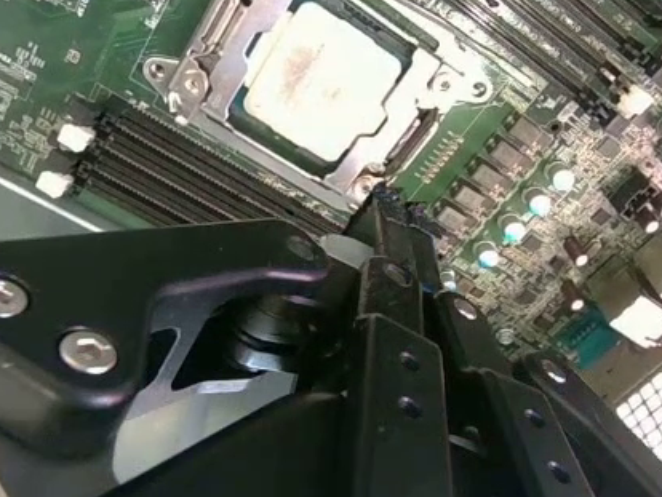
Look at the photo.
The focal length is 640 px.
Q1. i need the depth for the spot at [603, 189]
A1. about 23.7 cm

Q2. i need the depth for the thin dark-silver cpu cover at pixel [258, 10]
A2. about 19.9 cm

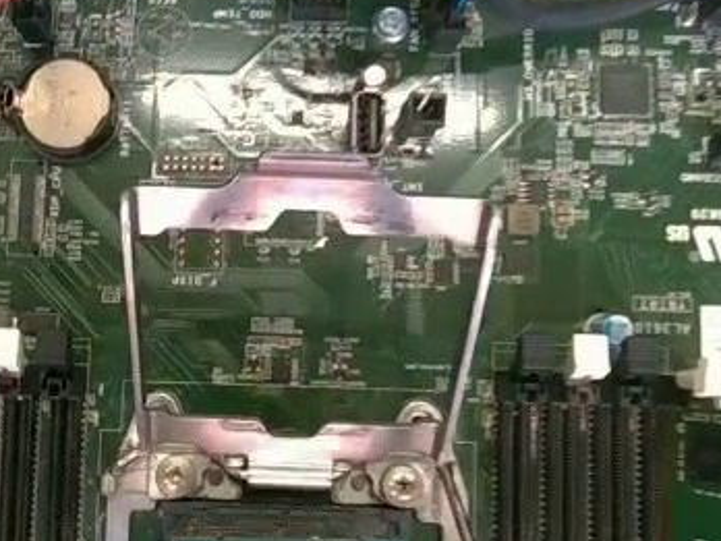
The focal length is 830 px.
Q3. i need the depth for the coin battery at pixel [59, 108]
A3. about 17.0 cm

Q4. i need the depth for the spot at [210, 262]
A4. about 17.5 cm

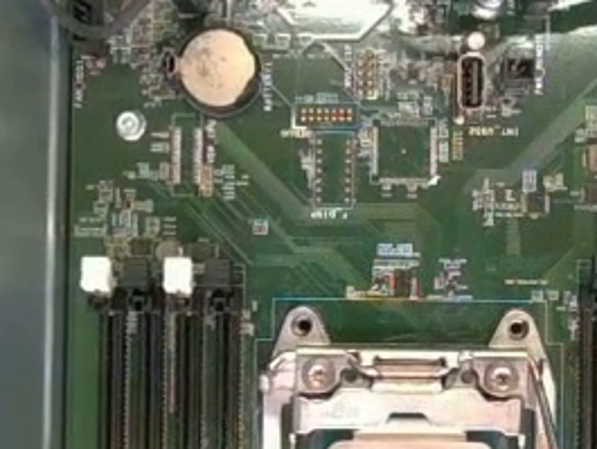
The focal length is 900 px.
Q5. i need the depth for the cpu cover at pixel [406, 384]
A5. about 22.5 cm

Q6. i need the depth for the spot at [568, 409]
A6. about 22.4 cm

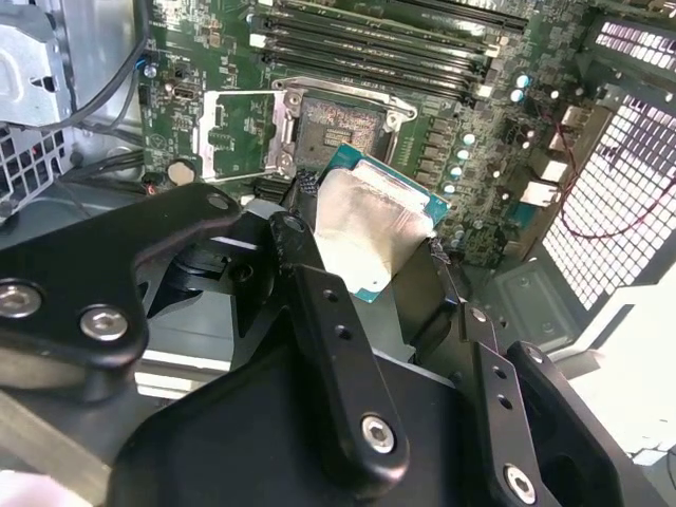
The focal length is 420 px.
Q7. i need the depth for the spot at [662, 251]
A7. about 20.0 cm

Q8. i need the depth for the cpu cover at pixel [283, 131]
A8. about 29.9 cm

